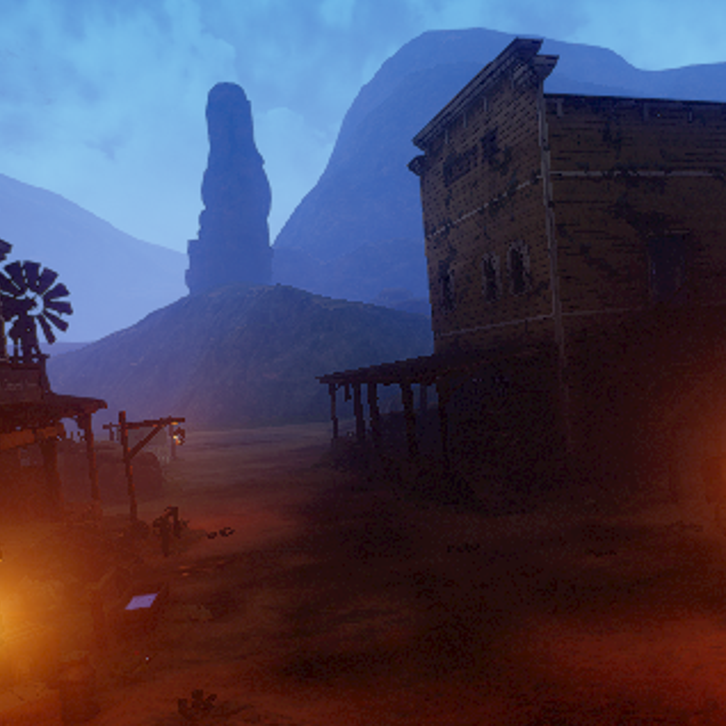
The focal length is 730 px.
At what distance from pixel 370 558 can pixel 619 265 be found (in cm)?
1177

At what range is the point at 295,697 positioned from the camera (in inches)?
356

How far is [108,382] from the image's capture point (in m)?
81.7

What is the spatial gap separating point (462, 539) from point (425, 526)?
1.97 meters

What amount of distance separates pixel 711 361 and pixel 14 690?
15.6 metres

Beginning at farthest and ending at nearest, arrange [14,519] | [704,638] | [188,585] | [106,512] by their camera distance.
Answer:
1. [106,512]
2. [14,519]
3. [188,585]
4. [704,638]

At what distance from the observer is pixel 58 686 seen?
9239mm

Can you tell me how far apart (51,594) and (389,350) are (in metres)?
53.1

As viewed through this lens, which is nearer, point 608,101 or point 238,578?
point 238,578

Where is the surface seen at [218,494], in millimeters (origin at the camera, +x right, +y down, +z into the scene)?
(-4981, 4718, 26267)

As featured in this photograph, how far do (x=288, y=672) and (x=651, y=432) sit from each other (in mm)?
15177

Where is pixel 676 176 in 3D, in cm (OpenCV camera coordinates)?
(965, -563, 2174)

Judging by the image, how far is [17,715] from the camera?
840 cm

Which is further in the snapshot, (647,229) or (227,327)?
(227,327)

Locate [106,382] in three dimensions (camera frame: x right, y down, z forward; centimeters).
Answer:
(-2708, 239, 8194)

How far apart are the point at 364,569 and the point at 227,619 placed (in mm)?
3093

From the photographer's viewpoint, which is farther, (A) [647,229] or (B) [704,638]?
(A) [647,229]

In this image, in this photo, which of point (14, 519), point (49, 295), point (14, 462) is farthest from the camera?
point (49, 295)

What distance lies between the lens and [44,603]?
13.6 meters

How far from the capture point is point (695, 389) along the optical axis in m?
17.1

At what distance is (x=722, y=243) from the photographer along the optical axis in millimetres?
22135

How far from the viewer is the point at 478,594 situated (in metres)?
12.1

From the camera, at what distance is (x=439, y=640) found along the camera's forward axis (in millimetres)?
10289
